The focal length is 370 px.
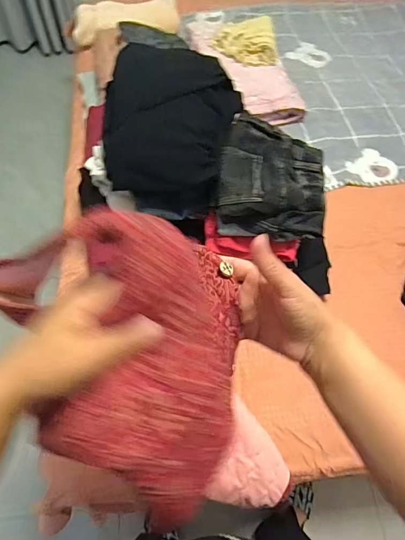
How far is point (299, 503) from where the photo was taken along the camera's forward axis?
110.9cm

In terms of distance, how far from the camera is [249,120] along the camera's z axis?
811mm

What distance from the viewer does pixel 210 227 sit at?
80.0cm

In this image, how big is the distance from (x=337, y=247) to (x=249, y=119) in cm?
45.8

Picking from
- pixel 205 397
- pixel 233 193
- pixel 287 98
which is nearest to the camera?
pixel 205 397

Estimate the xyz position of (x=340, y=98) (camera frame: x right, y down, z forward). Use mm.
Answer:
(536, -665, 1428)

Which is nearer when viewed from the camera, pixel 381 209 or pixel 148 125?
pixel 148 125

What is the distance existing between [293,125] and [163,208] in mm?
722

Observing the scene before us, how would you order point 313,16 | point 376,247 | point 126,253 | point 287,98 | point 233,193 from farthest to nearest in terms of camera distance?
point 313,16, point 287,98, point 376,247, point 233,193, point 126,253

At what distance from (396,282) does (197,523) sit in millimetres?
944

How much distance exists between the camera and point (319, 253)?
901 mm

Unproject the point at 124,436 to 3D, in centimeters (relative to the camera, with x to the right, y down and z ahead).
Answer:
(-5.7, 12.0, 26.5)

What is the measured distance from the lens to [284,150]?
77.8 centimetres

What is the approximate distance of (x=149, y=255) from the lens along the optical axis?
0.269 metres

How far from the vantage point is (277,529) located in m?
1.091

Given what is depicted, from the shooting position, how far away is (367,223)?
3.543ft

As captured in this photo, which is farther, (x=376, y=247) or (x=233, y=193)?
(x=376, y=247)

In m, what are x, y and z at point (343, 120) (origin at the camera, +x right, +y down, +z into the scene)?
(0.502, -0.532, 1.308)

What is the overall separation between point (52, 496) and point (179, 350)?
25.87 inches

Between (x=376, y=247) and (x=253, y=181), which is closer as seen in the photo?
(x=253, y=181)

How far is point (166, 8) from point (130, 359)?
1.518 meters

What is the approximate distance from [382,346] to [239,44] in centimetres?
105.3

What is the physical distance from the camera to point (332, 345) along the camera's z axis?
1.065 ft
